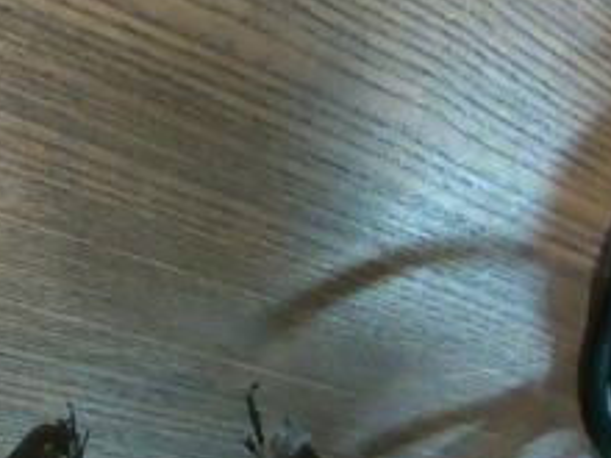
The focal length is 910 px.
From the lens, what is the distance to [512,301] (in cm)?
21.5

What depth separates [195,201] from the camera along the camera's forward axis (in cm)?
16.4

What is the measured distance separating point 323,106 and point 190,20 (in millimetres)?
32

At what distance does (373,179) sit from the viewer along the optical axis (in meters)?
0.181

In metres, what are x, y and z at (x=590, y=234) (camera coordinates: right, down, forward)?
(0.064, 0.001, 0.218)

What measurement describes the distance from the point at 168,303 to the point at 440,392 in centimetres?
7.6

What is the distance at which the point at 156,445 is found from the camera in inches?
7.18

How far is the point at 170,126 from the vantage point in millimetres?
155

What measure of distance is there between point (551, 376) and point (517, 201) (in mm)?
53

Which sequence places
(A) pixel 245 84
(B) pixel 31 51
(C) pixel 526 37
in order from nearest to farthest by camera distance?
(B) pixel 31 51 < (A) pixel 245 84 < (C) pixel 526 37

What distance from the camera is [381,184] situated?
0.183 metres

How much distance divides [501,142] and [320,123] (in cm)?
4.4

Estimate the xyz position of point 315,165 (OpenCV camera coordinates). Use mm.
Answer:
(1, -12, 173)

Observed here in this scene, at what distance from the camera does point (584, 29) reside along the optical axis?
0.629 feet

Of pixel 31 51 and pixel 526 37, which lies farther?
pixel 526 37

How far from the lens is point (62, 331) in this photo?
161mm

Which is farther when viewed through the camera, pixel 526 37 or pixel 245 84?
pixel 526 37

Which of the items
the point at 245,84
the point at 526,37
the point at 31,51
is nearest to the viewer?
the point at 31,51

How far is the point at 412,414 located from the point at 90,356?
82 millimetres

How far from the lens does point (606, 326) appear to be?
22.3 centimetres

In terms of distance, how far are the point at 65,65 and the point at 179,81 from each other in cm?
2.0

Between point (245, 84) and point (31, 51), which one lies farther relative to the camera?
point (245, 84)

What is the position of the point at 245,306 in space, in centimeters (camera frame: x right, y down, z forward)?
(-1.2, 1.5, 17.9)
